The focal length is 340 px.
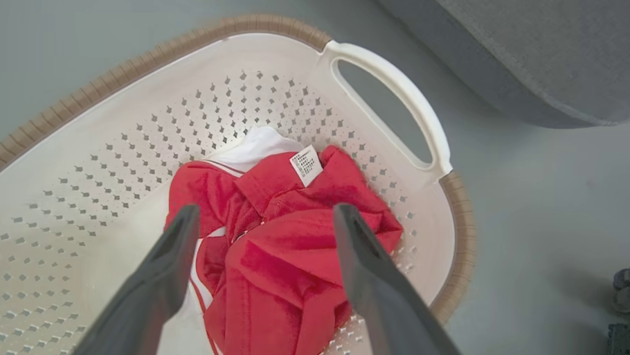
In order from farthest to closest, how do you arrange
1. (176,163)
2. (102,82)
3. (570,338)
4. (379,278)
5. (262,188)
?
(570,338) → (176,163) → (262,188) → (102,82) → (379,278)

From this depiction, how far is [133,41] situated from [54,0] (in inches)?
4.10

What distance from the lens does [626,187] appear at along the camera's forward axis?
18.27 inches

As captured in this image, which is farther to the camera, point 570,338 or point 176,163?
point 570,338

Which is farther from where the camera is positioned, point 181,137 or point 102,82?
point 181,137

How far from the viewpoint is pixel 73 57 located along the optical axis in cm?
33.6

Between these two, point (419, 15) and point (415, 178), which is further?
point (419, 15)

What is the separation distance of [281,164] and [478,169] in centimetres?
25.1

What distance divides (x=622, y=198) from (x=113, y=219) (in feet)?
1.974

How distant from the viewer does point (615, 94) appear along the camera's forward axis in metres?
0.282

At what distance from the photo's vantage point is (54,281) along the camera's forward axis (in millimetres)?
248

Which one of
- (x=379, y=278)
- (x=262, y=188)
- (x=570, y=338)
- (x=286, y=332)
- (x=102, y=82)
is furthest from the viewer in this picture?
(x=570, y=338)

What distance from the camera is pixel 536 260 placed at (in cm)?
39.2

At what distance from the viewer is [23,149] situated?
0.579ft

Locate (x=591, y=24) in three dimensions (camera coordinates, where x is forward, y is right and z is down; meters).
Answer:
(0.256, 0.191, -0.106)

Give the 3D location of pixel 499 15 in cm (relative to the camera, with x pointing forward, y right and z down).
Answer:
(29.1, 14.6, -12.8)

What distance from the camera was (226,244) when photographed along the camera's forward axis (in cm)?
26.9

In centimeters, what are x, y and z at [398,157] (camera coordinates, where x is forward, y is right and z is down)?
(24.3, 5.7, -1.3)

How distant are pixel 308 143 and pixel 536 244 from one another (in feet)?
0.939

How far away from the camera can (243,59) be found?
0.254m

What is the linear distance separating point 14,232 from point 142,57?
6.02 inches

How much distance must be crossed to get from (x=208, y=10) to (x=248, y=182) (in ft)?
0.843

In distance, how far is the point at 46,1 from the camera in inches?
13.51
